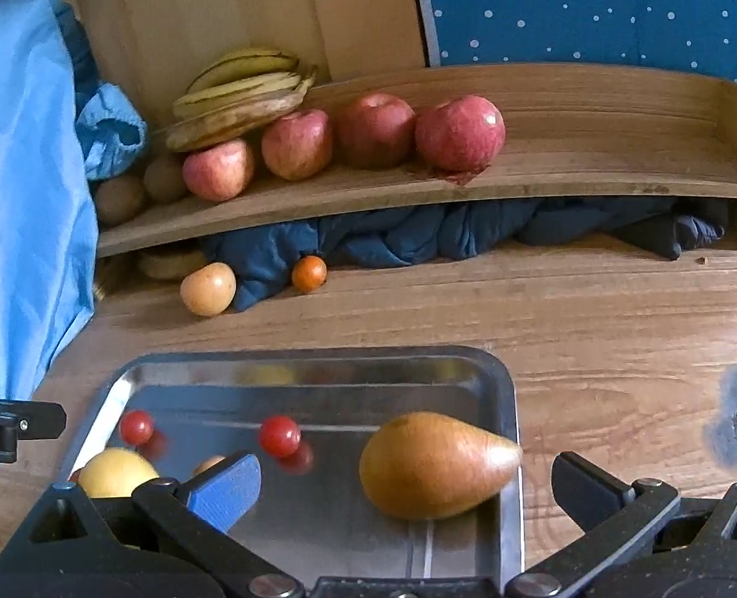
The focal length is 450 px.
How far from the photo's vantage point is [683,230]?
0.990 feet

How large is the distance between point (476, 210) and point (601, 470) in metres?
0.274

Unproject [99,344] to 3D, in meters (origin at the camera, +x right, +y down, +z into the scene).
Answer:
(-0.263, 0.037, 0.383)

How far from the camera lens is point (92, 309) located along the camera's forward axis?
41.7cm

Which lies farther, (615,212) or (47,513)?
(615,212)

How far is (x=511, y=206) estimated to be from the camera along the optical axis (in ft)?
1.095

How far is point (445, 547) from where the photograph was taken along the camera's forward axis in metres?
0.191

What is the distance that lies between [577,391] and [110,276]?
0.474 meters

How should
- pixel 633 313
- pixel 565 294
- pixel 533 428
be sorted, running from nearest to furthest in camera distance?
pixel 533 428
pixel 633 313
pixel 565 294

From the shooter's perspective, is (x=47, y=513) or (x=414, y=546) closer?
(x=47, y=513)

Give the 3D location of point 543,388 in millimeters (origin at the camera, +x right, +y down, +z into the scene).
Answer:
(104, 52, 249)

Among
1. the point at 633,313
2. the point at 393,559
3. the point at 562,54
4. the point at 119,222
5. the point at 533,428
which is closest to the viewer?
the point at 393,559

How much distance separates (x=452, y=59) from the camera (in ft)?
1.184

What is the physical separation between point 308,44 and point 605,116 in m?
0.280

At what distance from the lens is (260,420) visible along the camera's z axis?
0.275m

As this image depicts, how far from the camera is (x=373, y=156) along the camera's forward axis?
0.353 meters

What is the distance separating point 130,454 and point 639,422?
29.0 cm

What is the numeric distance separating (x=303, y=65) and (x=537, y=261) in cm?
27.9

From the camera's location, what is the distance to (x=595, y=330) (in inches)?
10.78

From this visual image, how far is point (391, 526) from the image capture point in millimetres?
206

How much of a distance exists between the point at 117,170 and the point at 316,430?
1.129ft

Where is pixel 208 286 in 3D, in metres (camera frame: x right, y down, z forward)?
(-0.130, -0.012, 0.351)

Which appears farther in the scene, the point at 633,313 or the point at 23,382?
the point at 23,382
